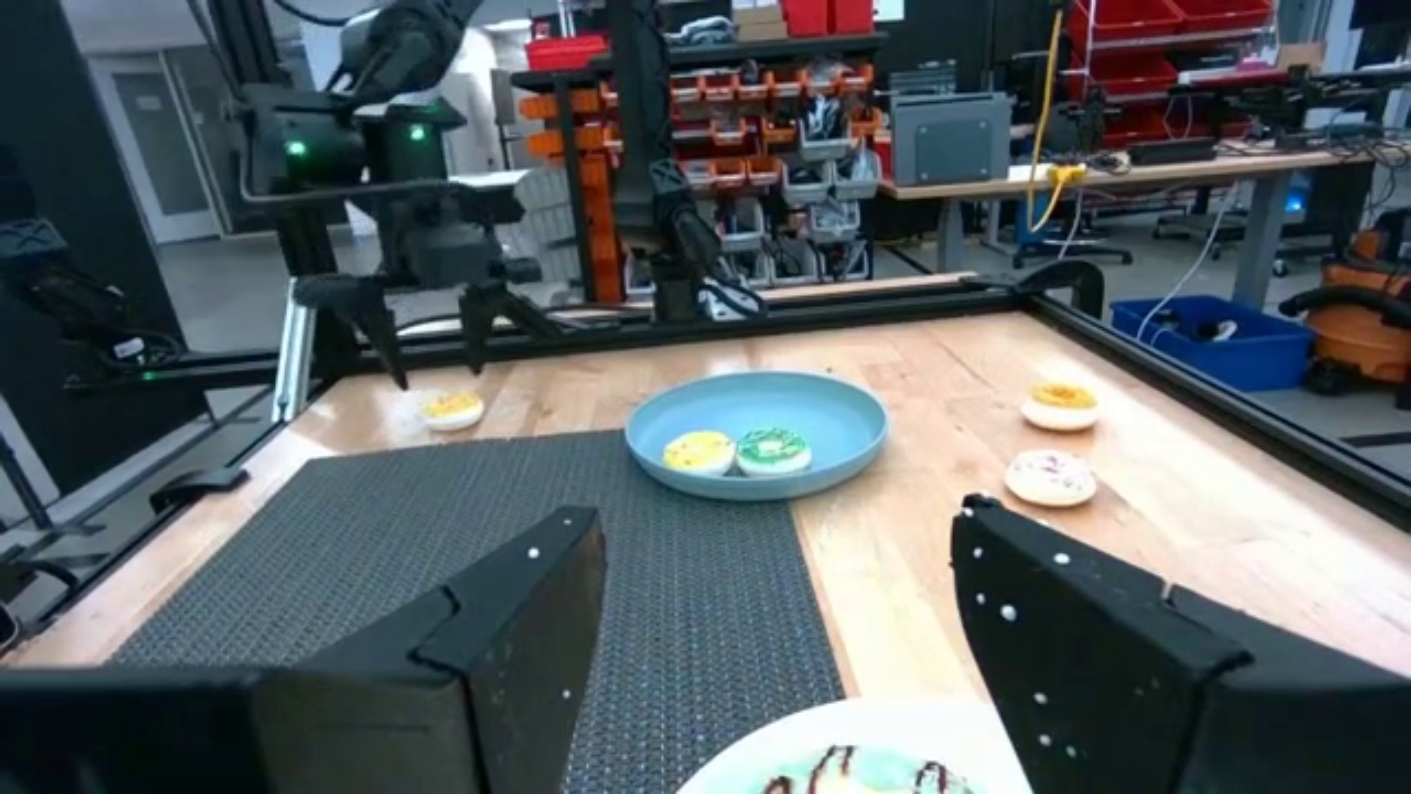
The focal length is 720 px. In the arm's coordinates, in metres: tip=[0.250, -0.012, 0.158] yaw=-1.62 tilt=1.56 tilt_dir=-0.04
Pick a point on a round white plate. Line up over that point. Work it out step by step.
Round white plate: pixel (949, 731)
Spot straight below the gripper: below the image
Offset right in the image ~ 0.058 m
Offset up in the image ~ 0.095 m
Image right, in the arm's axes = (cos(yaw), sin(yaw)) = (cos(-1.62), sin(-1.62)) = (-0.049, -0.999)
Image up, in the arm's axes = (-sin(yaw), cos(yaw)) = (0.999, -0.049)
Move = offset right * image right + offset up * image up = 0.058 * (-0.049, -0.999) + 0.095 * (0.999, -0.049) = (0.092, -0.063) m
Target = tip + move = (0.250, -0.012) + (0.092, -0.063) = (0.342, -0.075) m
Distance to move = sqrt(0.092**2 + (-0.063)**2) = 0.112 m
Lined up before moving (within 0.02 m)? 0.112 >= 0.02, so no
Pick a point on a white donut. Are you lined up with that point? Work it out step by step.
White donut: pixel (1050, 481)
Spot straight below the gripper: below the image
Offset right in the image ~ 0.168 m
Offset up in the image ~ 0.269 m
Image right, in the arm's axes = (cos(yaw), sin(yaw)) = (cos(-1.62), sin(-1.62)) = (-0.049, -0.999)
Image up, in the arm's axes = (-sin(yaw), cos(yaw)) = (0.999, -0.049)
Move = offset right * image right + offset up * image up = 0.168 * (-0.049, -0.999) + 0.269 * (0.999, -0.049) = (0.260, -0.181) m
Target = tip + move = (0.250, -0.012) + (0.260, -0.181) = (0.510, -0.193) m
Distance to move = sqrt(0.260**2 + (-0.181)**2) = 0.317 m
Lined up (within 0.02 m)? 0.317 >= 0.02, so no
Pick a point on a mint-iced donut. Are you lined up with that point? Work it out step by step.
Mint-iced donut: pixel (772, 451)
Spot straight below the gripper: below the image
Offset right in the image ~ 0.014 m
Offset up in the image ~ 0.332 m
Image right, in the arm's axes = (cos(yaw), sin(yaw)) = (cos(-1.62), sin(-1.62)) = (-0.049, -0.999)
Image up, in the arm's axes = (-sin(yaw), cos(yaw)) = (0.999, -0.049)
Move = offset right * image right + offset up * image up = 0.014 * (-0.049, -0.999) + 0.332 * (0.999, -0.049) = (0.331, -0.030) m
Target = tip + move = (0.250, -0.012) + (0.331, -0.030) = (0.581, -0.042) m
Distance to move = sqrt(0.331**2 + (-0.030)**2) = 0.332 m
Lined up (within 0.02 m)? 0.332 >= 0.02, so no
